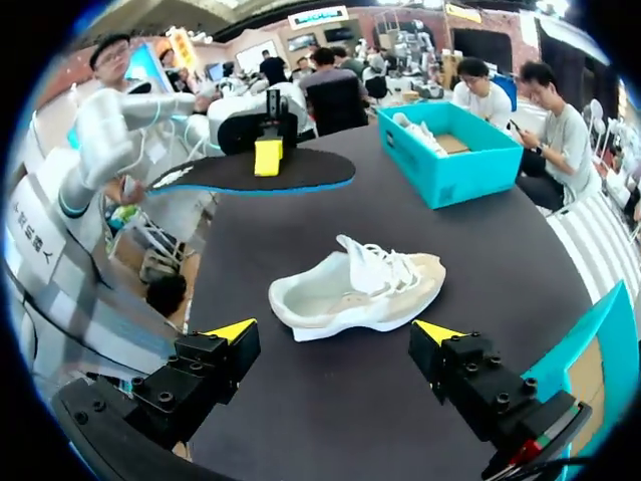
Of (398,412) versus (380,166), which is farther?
(380,166)

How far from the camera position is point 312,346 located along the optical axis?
0.333m

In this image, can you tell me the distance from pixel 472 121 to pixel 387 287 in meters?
0.625

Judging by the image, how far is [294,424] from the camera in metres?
0.248

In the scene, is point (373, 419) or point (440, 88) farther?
point (440, 88)

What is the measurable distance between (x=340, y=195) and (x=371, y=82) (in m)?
2.337

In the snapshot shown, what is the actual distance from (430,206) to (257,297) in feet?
1.453

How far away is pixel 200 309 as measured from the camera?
449 mm

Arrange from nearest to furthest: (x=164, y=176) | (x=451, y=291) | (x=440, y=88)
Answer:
(x=164, y=176) < (x=451, y=291) < (x=440, y=88)

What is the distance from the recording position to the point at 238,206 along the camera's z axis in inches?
26.83

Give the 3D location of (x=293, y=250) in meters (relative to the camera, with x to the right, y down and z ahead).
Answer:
(-0.063, 0.023, 0.484)

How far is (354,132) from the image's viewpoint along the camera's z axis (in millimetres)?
814

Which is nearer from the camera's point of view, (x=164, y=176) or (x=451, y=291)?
(x=164, y=176)

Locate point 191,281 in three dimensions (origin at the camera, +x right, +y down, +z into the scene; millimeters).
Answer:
(-1176, 358, 1627)

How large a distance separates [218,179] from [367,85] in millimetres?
2642

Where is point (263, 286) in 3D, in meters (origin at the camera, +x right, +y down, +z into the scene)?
(-0.126, 0.100, 0.443)

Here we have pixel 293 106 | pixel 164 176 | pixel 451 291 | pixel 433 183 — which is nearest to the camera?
pixel 164 176

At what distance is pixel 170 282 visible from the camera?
1495 mm

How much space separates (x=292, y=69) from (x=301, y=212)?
11.909ft

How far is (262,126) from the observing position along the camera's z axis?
225mm

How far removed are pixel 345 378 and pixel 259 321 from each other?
20.2 cm

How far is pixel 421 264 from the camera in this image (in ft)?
0.989

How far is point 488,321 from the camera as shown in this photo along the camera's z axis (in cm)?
26.0
